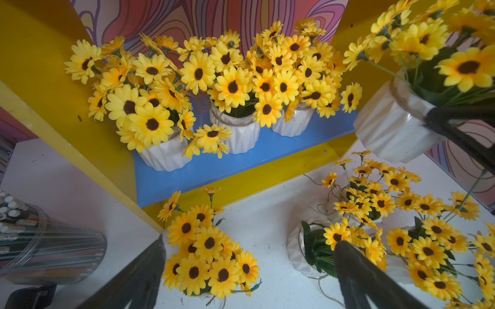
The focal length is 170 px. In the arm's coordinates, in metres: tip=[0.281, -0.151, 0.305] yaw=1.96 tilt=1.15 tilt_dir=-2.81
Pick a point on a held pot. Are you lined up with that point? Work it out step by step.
Held pot: pixel (388, 126)
Going straight down, the gripper lands at: (234, 277)
Error right in the image ≈ 0.168 m
Error up in the image ≈ 0.129 m
Image right, in the arm's axes = (cos(yaw), sin(yaw)) = (cos(1.96), sin(1.96)) = (-0.379, 0.925)
Image up, in the arm's axes = (-sin(yaw), cos(yaw)) = (-0.925, -0.379)
Move = error right × image right + error up × image up = 0.168 × (-0.379, 0.925) + 0.129 × (-0.925, -0.379) = (-0.183, 0.107) m
Target = tip + move = (0.281, -0.151) + (-0.183, 0.107) = (0.098, -0.044) m
Distance to move = √((-0.183)² + 0.107²) = 0.212 m
Lined up (within 0.02 m)? 0.212 ≥ 0.02, so no
